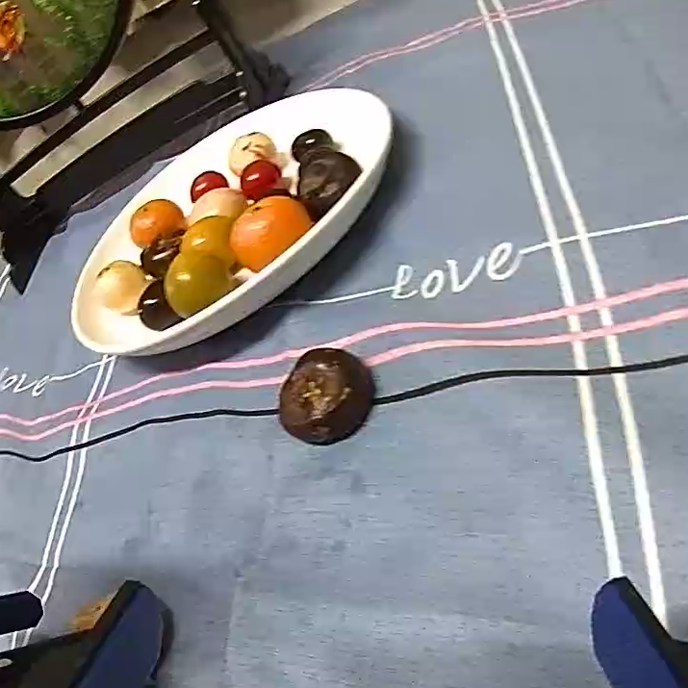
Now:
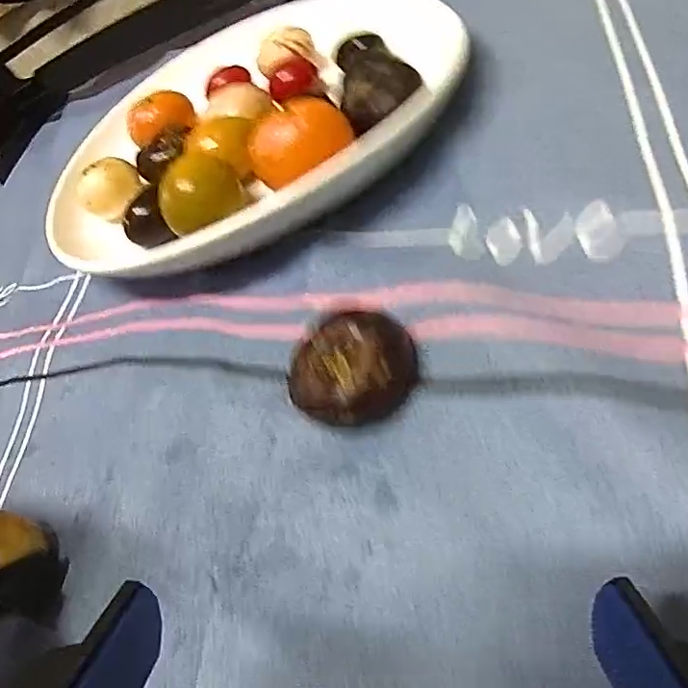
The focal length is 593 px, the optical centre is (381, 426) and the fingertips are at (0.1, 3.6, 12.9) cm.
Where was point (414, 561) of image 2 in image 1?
[382, 527]
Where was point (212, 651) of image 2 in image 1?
[237, 623]
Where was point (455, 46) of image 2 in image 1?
[384, 131]
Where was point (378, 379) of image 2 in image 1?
[344, 399]
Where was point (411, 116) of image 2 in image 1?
[352, 194]
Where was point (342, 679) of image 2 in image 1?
[337, 625]
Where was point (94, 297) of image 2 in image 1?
[119, 377]
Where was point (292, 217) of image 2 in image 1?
[269, 290]
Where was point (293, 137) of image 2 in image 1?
[264, 228]
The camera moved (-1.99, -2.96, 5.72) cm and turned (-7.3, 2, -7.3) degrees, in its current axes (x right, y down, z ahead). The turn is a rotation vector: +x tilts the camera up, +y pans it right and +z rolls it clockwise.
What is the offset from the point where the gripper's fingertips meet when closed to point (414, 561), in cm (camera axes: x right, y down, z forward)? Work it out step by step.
Same point in image 1: (382, 527)
Lens distortion: small
With the camera's turn undone = (382, 527) rotated by (7.3, -2, 7.3) degrees = (354, 449)
Shift in y = 449 - 561 = -112 px
Pixels from centre = 449 - 426 = 23 px
Depth = (focal length * move down - pixels from centre * move ahead) / shift = (593 * (-2.96) - 23 * 5.72) / (-112) = (-1755.28 - 131.56) / (-112) = -1886.84 / (-112) = 16.8 cm
Right of the camera = (x - centre x) * depth / focal length = (414 - 381) * 16.8 / 593 = 0.9 cm
Down from the camera = (y - centre y) * depth / focal length = (561 - 426) * 16.8 / 593 = 3.8 cm
From the fingertips = (right, down, depth) - fingertips = (0.9, 3.8, 16.8) - (0.1, 3.6, 12.9) = (0.8, 0.2, 3.9) cm
Between the fingers? no
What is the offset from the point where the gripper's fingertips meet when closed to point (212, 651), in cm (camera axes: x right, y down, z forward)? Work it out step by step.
Same point in image 1: (237, 623)
Lens distortion: significant, but it mostly cancels in the depth
With the camera's turn undone = (237, 623) rotated by (7.3, -2, 7.3) degrees = (201, 523)
Shift in y = 523 - 651 = -128 px
Pixels from centre = 523 - 426 = 97 px
Depth = (focal length * move down - pixels from centre * move ahead) / shift = (593 * (-2.96) - 97 * 5.72) / (-128) = (-1755.28 - 554.84) / (-128) = -2310.12 / (-128) = 18.0 cm
Right of the camera ≈ -5.6 cm
Down from the camera ≈ 7.5 cm
From the fingertips = (right, down, depth) - fingertips = (-5.6, 7.5, 18.0) - (0.1, 3.6, 12.9) = (-5.7, 3.9, 5.1) cm
Between the fingers? no
